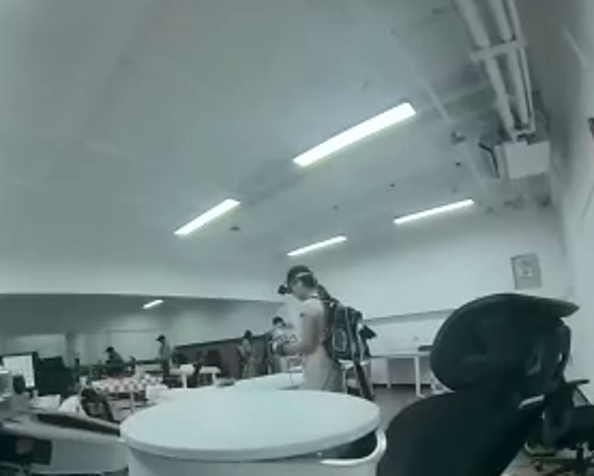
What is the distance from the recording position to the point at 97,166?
157.22 inches

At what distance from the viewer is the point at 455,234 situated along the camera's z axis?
6.080m

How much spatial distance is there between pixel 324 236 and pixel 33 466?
700.8 centimetres

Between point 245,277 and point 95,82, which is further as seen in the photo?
point 245,277

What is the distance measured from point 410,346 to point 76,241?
618.9cm

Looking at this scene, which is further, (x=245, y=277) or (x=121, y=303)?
(x=245, y=277)

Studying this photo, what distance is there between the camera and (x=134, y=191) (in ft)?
15.666

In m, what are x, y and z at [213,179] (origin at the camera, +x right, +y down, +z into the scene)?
(-1.226, -0.935, 5.062)

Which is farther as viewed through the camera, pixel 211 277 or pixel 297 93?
pixel 211 277

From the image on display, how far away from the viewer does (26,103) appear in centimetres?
273.4

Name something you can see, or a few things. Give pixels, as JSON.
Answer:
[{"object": "kettle", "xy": [251, 453]}]

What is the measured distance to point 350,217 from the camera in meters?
6.669

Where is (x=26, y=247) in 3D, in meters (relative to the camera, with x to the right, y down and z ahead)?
(-3.895, -0.166, 3.875)

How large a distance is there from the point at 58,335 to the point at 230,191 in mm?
3688

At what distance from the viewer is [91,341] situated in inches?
173.54

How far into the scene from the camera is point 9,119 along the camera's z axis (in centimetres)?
276.3

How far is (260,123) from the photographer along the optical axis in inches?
163.84

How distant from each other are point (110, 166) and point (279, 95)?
232.6cm
